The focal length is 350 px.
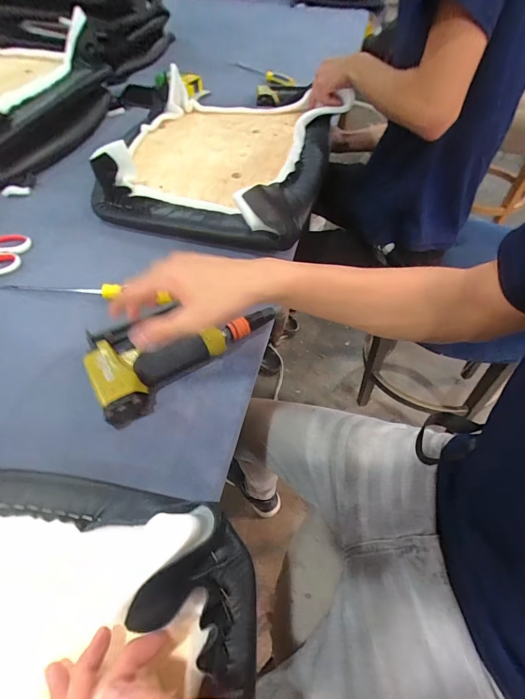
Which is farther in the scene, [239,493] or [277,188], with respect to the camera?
[239,493]

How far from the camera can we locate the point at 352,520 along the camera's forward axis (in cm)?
44.7

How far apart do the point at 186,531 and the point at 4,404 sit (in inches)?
12.98

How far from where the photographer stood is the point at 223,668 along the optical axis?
0.873 ft

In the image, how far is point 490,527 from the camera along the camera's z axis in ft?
1.011

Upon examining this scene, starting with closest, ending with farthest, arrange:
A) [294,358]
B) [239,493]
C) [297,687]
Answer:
1. [297,687]
2. [239,493]
3. [294,358]

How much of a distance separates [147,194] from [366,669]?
74.1cm

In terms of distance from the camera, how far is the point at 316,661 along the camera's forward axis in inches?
13.87

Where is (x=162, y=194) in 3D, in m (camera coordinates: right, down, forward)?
(-0.186, -0.290, 0.643)

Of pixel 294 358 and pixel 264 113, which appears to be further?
pixel 294 358

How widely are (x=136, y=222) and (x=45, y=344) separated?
279 mm

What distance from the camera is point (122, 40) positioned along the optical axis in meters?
1.079

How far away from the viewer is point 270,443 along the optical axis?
57.0cm

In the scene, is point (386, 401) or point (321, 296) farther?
point (386, 401)

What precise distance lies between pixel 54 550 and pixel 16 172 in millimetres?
766

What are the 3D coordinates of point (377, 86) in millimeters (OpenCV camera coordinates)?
(244, -559, 732)

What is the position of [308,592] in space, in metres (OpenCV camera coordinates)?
(0.064, 0.335, 0.474)

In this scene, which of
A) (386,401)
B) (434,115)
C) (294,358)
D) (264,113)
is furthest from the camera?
(294,358)

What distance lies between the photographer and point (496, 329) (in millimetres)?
369

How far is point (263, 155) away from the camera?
70.2 centimetres

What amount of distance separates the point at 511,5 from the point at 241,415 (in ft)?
2.058

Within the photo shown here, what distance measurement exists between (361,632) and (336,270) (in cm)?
37.5

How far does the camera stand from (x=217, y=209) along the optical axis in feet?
1.995
